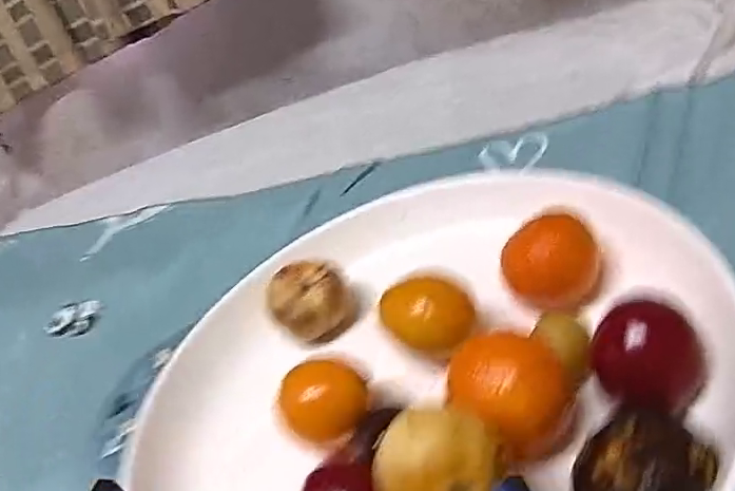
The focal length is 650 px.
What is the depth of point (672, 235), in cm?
23.0
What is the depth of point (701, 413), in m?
0.191
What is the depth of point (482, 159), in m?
0.378
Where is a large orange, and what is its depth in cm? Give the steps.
Pixel: (501, 374)
Endpoints: (464, 343), (566, 434)
Span in pixels = sqrt((566 - 464)^2 + (434 - 343)^2) = 137 px
True span ≈ 4.6 cm
Distance = focal length * true span / span in pixels = 650 * 4.6 / 137 = 21.8 cm
